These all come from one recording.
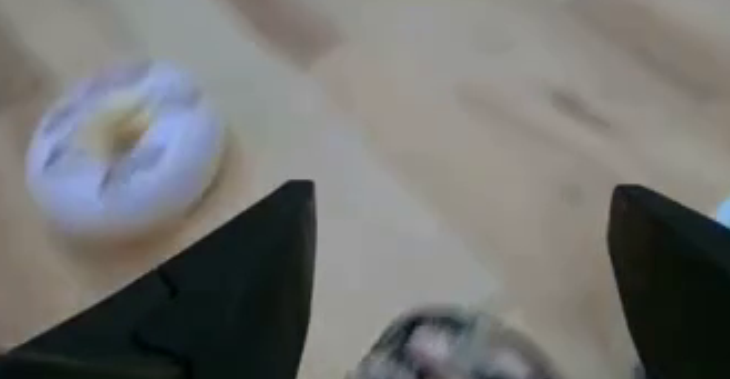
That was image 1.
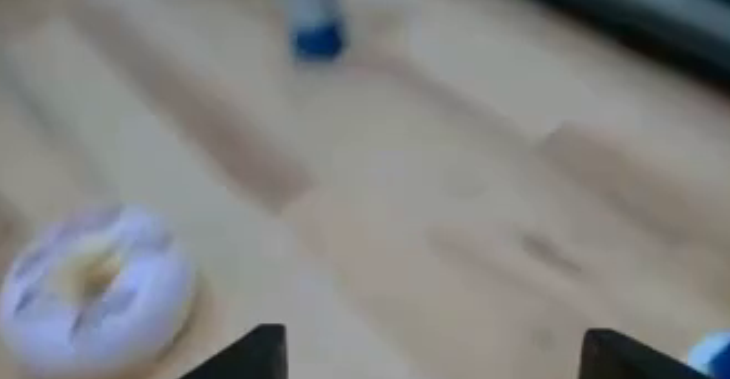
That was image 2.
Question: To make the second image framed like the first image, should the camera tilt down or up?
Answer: Down

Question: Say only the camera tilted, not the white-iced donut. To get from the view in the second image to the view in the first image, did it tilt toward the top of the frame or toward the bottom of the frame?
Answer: Toward the bottom of the frame

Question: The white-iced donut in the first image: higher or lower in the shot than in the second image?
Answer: Higher

